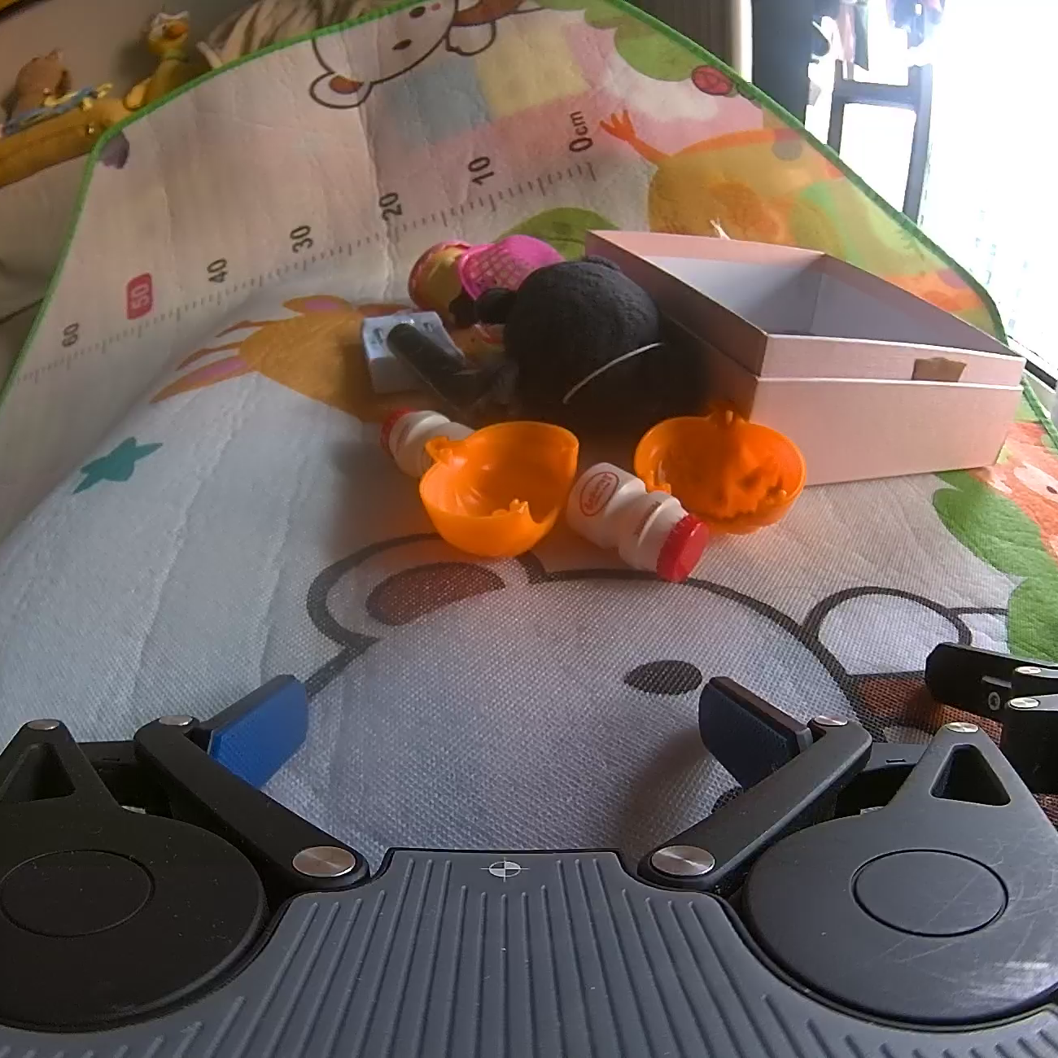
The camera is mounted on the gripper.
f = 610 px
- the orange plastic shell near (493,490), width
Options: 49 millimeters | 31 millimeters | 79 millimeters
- 49 millimeters
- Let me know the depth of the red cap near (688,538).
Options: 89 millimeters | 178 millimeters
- 178 millimeters
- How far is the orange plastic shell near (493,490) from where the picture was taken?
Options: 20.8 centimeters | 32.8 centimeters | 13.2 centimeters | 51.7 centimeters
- 20.8 centimeters
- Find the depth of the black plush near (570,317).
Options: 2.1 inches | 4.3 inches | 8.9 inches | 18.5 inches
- 8.9 inches
